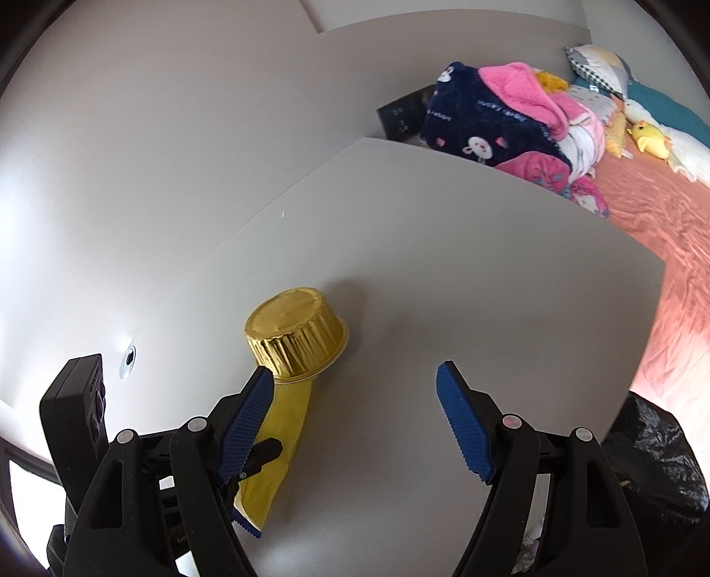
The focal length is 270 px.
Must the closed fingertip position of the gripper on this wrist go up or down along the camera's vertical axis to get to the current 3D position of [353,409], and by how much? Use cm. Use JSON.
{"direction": "down", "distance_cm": 4.3}

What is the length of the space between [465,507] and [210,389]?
0.253 m

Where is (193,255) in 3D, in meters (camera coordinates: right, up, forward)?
(-0.260, 0.068, 0.374)

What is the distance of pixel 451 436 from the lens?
0.151 metres

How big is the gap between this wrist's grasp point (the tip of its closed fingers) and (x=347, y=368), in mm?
79

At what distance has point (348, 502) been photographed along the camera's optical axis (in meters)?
0.147

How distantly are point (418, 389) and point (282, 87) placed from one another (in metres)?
0.422

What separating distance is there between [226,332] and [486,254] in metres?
0.276

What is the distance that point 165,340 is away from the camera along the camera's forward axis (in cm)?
32.0

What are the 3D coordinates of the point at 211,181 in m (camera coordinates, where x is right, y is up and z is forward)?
(-0.212, 0.170, 0.329)

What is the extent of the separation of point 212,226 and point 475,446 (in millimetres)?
427

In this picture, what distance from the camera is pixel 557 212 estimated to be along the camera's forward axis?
20.7 centimetres

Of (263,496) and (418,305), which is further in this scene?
(418,305)

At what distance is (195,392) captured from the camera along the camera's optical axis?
24.7 centimetres

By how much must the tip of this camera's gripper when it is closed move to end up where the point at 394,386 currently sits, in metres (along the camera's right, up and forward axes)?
(0.026, -0.026, 0.055)

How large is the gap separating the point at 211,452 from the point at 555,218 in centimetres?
30.3

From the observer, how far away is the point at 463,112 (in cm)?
35.8

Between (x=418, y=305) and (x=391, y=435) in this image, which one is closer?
(x=391, y=435)

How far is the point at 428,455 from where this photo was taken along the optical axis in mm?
150

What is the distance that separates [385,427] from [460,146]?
437 millimetres

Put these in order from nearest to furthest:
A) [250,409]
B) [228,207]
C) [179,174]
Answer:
[250,409] < [179,174] < [228,207]

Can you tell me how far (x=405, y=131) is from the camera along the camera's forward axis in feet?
1.514

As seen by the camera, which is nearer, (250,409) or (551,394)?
(250,409)

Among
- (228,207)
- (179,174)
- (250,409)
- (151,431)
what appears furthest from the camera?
(228,207)

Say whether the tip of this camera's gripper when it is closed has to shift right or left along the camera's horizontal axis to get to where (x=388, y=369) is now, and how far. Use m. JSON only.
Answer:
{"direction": "right", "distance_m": 0.022}

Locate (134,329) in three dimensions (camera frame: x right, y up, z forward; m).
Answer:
(-0.392, -0.055, 0.360)

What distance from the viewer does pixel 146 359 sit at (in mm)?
317
